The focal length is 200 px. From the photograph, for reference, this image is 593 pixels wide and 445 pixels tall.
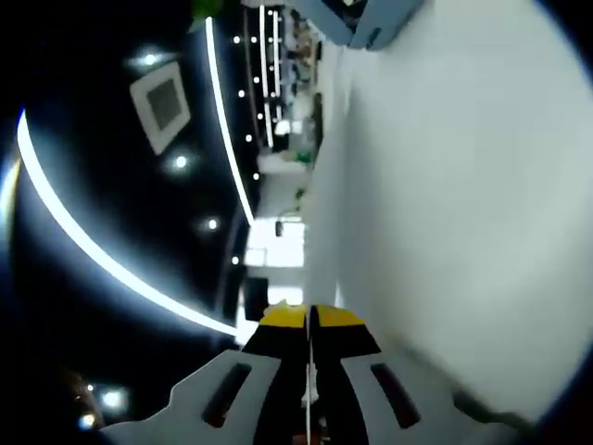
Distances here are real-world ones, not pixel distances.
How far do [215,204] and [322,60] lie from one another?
3.888 m

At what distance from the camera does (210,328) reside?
3.235 metres

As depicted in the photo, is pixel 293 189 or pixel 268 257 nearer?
pixel 268 257

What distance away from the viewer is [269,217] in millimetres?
5362

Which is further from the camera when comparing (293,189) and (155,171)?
(293,189)

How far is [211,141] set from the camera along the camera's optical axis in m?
3.393

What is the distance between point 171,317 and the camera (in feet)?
7.325

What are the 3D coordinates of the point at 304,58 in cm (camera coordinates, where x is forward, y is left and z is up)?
(257.7, 6.9, 268.3)

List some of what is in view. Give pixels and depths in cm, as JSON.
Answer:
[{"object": "white table", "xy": [463, 185], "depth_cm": 4.3}, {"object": "ceiling panel", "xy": [162, 102], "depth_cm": 160.8}]

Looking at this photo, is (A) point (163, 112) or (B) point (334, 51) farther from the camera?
(A) point (163, 112)

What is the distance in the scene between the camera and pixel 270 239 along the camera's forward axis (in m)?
5.028

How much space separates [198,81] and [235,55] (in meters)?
2.033

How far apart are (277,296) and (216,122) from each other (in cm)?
405.6

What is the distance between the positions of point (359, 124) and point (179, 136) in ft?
10.698

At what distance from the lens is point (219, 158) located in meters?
3.797

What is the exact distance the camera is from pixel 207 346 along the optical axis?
2983mm

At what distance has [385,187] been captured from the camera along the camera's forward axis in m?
0.104

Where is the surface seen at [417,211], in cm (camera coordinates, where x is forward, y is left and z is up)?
(7.1, -4.4, 0.2)
